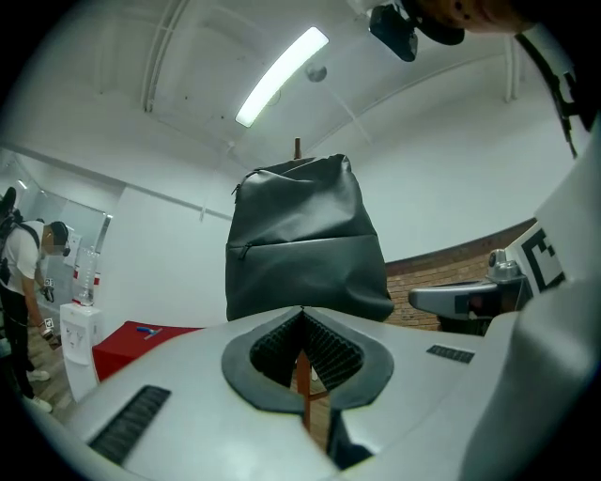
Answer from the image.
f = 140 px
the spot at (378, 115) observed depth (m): 1.34
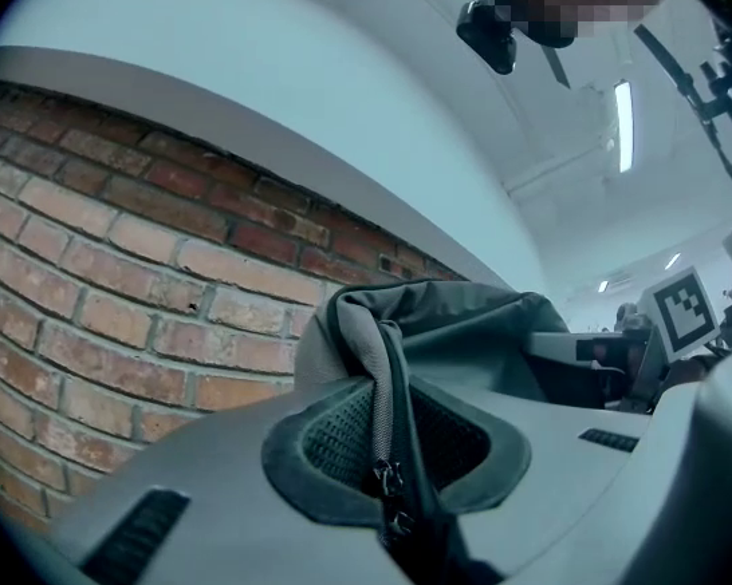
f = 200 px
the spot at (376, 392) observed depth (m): 0.10
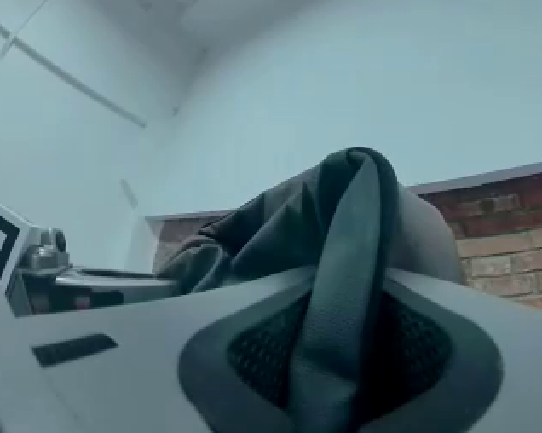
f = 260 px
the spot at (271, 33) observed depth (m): 1.46
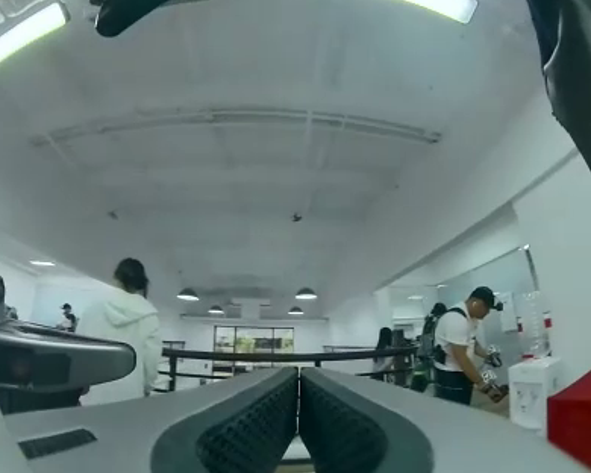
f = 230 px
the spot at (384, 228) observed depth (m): 3.97
